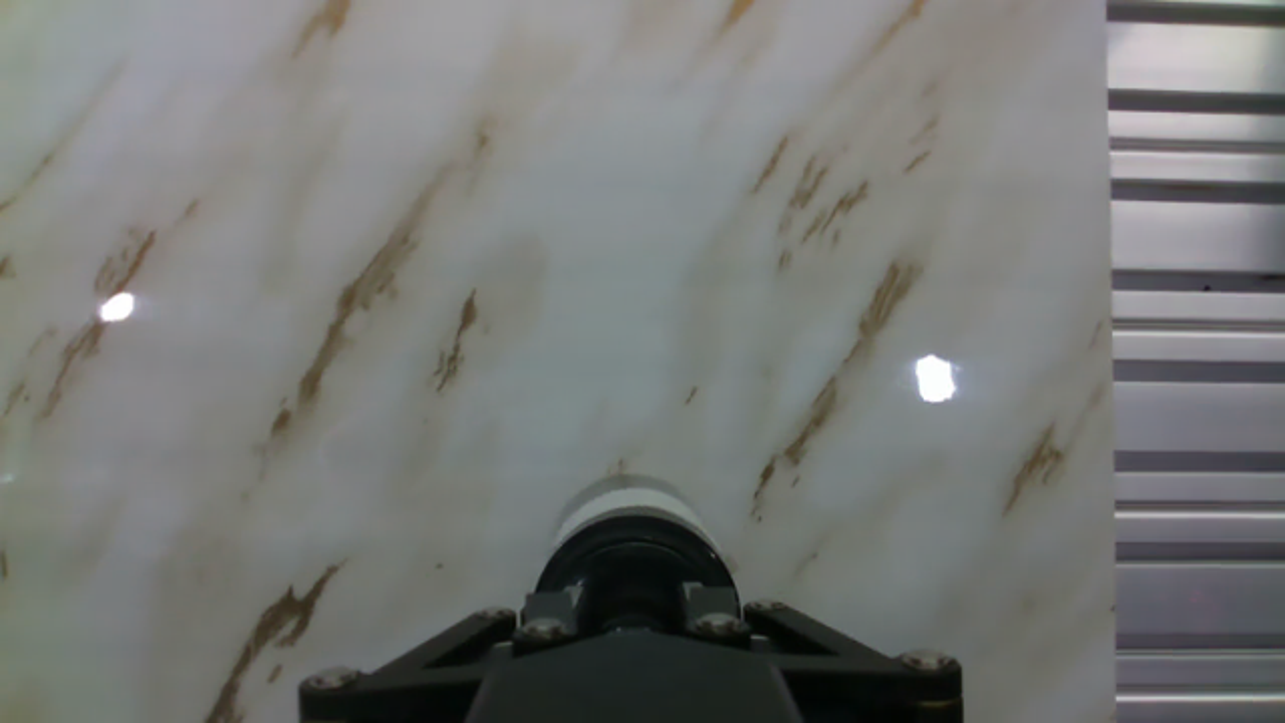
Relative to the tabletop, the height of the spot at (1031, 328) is 0.000 m.
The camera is 0.386 m above the tabletop.
